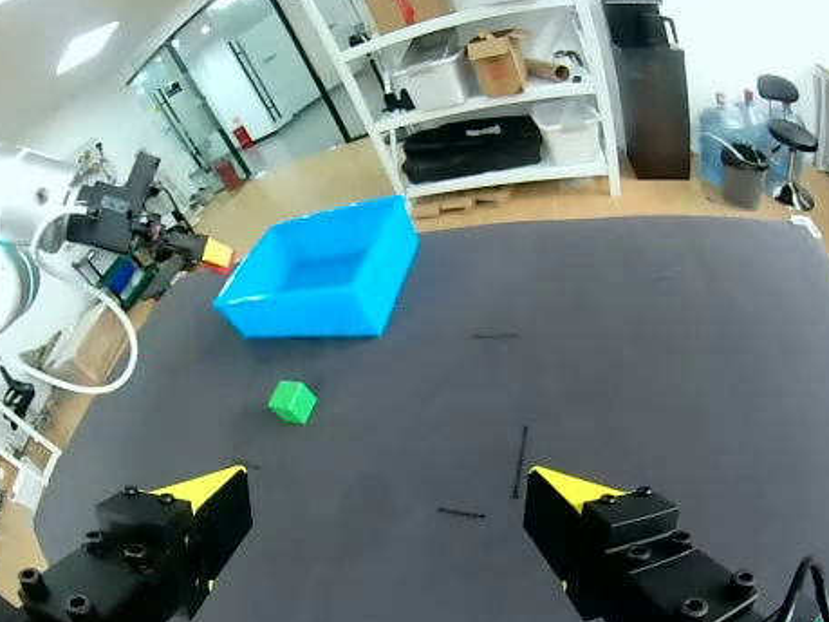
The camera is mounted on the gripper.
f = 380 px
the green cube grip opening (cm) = 5
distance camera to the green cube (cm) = 35
